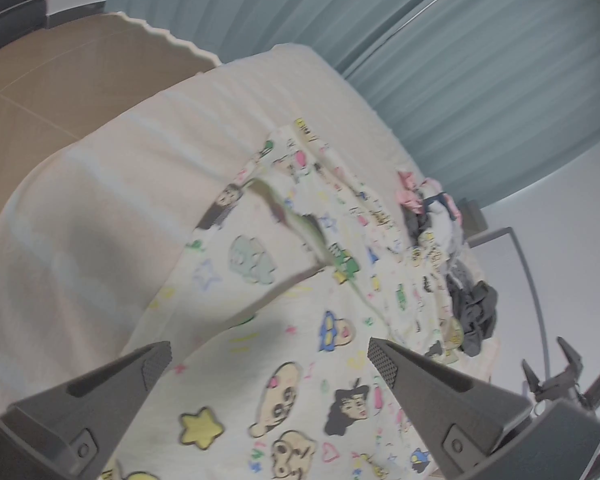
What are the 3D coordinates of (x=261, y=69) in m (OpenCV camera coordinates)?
(-0.072, -0.376, 0.377)

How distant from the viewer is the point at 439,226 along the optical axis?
524mm

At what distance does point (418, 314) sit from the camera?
1.214ft

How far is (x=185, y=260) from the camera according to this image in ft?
0.465

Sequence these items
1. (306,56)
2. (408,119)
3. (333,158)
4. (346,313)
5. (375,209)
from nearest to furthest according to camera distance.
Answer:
(346,313)
(333,158)
(375,209)
(306,56)
(408,119)

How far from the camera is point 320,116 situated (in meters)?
0.446

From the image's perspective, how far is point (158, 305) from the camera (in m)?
0.116

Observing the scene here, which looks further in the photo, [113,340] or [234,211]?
[234,211]

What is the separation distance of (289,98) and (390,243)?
1.159ft

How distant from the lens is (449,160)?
1.395m

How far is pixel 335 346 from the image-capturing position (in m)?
0.195

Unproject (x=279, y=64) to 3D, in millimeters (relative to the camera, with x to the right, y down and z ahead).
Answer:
(-40, -468, 457)

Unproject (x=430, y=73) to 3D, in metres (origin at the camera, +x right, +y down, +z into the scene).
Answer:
(0.810, -0.965, 0.946)

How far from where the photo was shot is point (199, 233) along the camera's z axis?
158mm

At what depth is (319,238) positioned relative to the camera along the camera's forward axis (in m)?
0.224

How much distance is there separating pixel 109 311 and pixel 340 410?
0.221 m

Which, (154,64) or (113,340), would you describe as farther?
(154,64)

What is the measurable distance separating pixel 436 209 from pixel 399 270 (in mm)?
306

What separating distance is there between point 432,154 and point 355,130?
1.204m

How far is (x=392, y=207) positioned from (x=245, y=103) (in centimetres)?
40.6

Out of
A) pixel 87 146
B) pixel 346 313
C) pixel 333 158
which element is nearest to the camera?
pixel 87 146

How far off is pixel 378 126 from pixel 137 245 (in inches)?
40.45

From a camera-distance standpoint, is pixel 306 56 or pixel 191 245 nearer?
pixel 191 245
